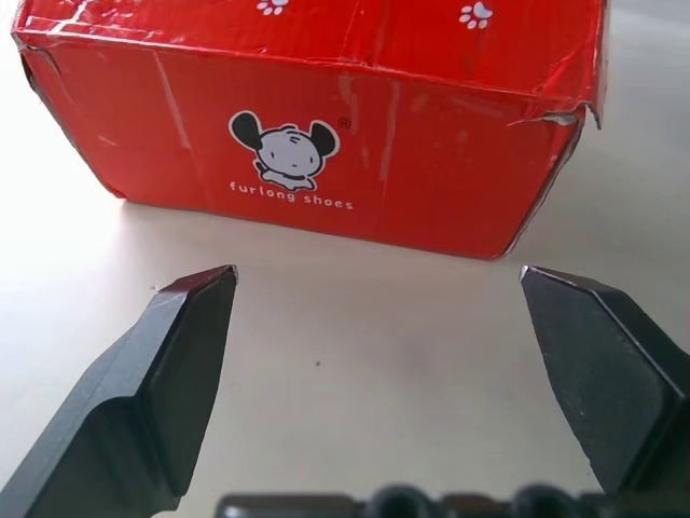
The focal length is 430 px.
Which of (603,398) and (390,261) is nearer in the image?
(603,398)

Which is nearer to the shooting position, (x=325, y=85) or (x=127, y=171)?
(x=325, y=85)

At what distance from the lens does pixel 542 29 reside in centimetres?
12.0

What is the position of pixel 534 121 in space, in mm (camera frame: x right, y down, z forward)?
(51, -38, 114)

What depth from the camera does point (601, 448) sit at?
0.072 metres

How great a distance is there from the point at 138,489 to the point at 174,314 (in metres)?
0.027

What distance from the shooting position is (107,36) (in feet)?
0.394

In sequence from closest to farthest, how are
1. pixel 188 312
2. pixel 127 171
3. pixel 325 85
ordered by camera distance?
pixel 188 312, pixel 325 85, pixel 127 171

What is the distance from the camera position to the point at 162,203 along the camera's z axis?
0.184m

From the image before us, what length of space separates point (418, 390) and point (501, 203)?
0.069m

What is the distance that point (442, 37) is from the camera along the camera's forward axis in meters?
0.119

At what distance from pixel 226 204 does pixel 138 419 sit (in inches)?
4.95

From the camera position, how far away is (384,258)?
0.175 meters

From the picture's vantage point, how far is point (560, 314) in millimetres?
86

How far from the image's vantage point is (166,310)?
0.234ft

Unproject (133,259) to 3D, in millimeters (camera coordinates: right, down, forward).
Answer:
(-86, -1, 171)

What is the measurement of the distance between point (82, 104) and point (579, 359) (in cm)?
16.1

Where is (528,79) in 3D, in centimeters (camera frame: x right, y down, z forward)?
(4.8, -4.8, 11.2)

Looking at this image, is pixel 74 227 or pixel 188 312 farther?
pixel 74 227

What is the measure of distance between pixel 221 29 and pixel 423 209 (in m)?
0.086

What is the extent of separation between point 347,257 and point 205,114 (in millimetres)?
75

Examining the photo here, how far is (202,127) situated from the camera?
13.9 cm

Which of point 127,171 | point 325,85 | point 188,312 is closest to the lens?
point 188,312
